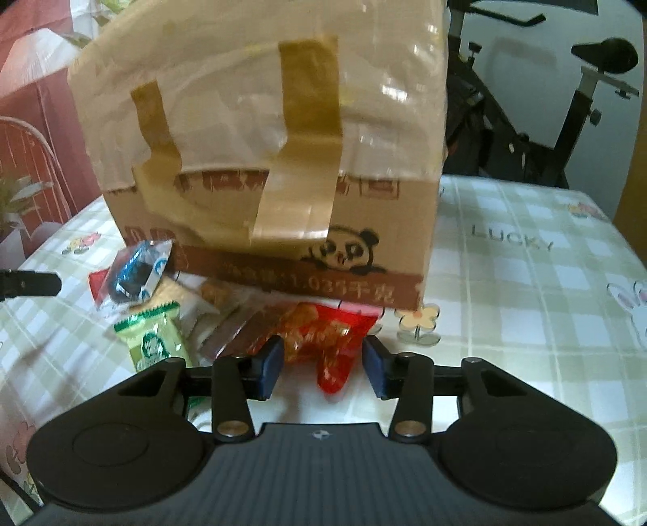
Point to a crinkly red-orange plastic snack packet.
(327,344)

Please tell me the depth of the spot at (317,286) as seen from the camera. Give it in centimetres. No need to be exact.
21cm

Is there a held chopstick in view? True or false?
false

Any tall taped cardboard box in view? True or false?
true

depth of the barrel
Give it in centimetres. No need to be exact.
I can't find the barrel in this picture.

